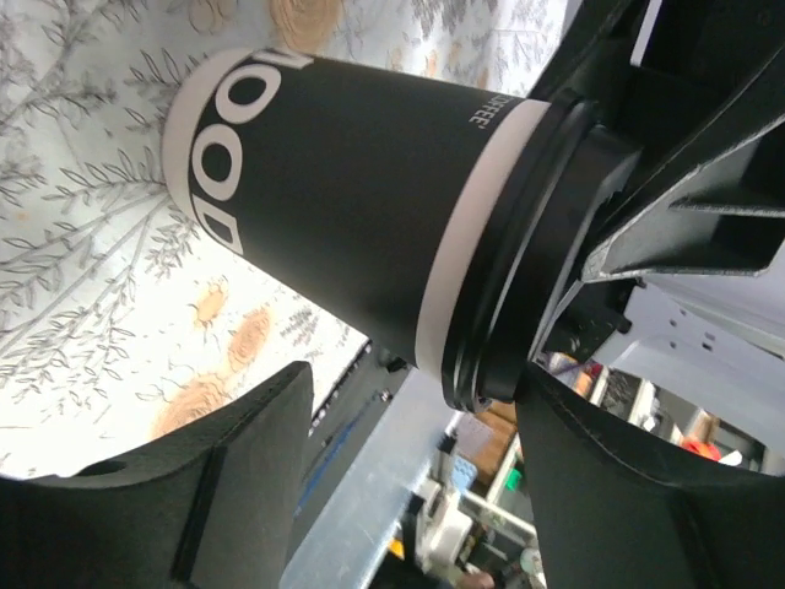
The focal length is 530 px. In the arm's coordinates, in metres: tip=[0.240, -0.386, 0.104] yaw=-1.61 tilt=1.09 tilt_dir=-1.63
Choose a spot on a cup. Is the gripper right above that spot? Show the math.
Cup: at (355, 195)
Going straight down, the gripper lands at: (173, 258)
Error right in the image ≈ 0.005 m
Error up in the image ≈ 0.051 m
Image right, in the arm's axes = (cos(yaw), sin(yaw)) = (cos(-1.61), sin(-1.61)) = (-0.039, -0.999)
Image up, in the arm's axes = (-sin(yaw), cos(yaw)) = (0.999, -0.039)
Move = error right * image right + error up * image up = 0.005 * (-0.039, -0.999) + 0.051 * (0.999, -0.039) = (0.051, -0.007) m
New position = tip + move = (0.240, -0.386) + (0.051, -0.007) = (0.291, -0.393) m
Length of the move = sqrt(0.051^2 + (-0.007)^2) = 0.051 m
Lined up (within 0.02 m)? 0.051 >= 0.02, so no
